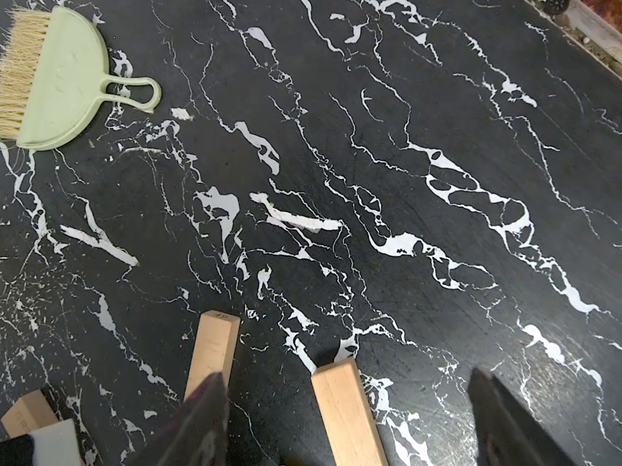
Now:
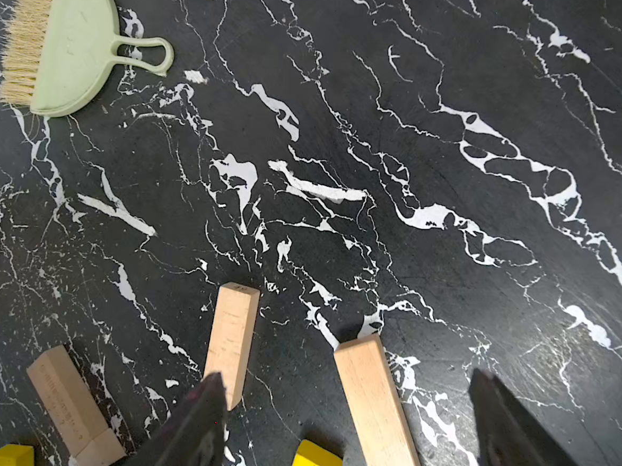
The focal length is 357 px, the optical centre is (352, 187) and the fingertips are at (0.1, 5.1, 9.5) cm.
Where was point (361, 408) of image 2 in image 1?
[337, 430]
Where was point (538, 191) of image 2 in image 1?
[496, 220]
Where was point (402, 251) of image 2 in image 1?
[375, 277]
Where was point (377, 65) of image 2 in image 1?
[351, 106]
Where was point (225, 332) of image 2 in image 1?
[205, 360]
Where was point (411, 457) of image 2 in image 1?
out of view
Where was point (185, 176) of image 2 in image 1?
[169, 208]
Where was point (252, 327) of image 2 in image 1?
[232, 354]
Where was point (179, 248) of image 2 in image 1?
[161, 278]
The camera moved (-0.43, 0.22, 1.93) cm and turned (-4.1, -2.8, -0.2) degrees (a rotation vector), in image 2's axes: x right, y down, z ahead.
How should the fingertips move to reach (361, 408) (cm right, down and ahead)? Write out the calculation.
Match in image 1: (337, 430)
Lens distortion: small
Corrected for the turn = (337, 430) rotated by (4.1, 2.8, 0.2) degrees = (354, 394)
Disparity in y = 394 − 408 = -14 px
Pixels from centre = 394 − 187 = 207 px
Depth = (focal length × move down − pixels from centre × move ahead) ÷ disparity = (357 × 0.22 − 207 × 1.93) ÷ (-14) = (78.54 − 399.51) ÷ (-14) = -320.97 ÷ (-14) = 22.9 cm
Right of the camera ≈ 0.6 cm
Down from the camera ≈ 13.2 cm
Offset = (right, down, depth) − fingertips = (0.6, 13.2, 22.9) − (0.1, 5.1, 9.5) = (0.5, 8.1, 13.4) cm
Between the fingers? no
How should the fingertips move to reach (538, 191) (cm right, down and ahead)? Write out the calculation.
Match in image 1: (496, 220)
Lens distortion: small
Corrected for the turn = (496, 220) rotated by (4.1, 2.8, 0.2) degrees = (516, 195)
Disparity in x = 516 − 538 = -22 px
Pixels from centre = 516 − 352 = 164 px
Depth = (focal length × move right − pixels from centre × move ahead) ÷ disparity = (357 × (-0.43) − 164 × 1.93) ÷ (-22) = (-153.51 − 316.52) ÷ (-22) = -470.03 ÷ (-22) = 21.4 cm
Right of the camera = (x − centre x) × depth ÷ focal length = (538 − 352) × 21.4 ÷ 357 = 11.1 cm
Down from the camera = (y − centre y) × depth ÷ focal length = (191 − 187) × 21.4 ÷ 357 = 0.2 cm
Offset = (right, down, depth) − fingertips = (11.1, 0.2, 21.4) − (0.1, 5.1, 9.5) = (11.0, -4.9, 11.9) cm
Between the fingers? no
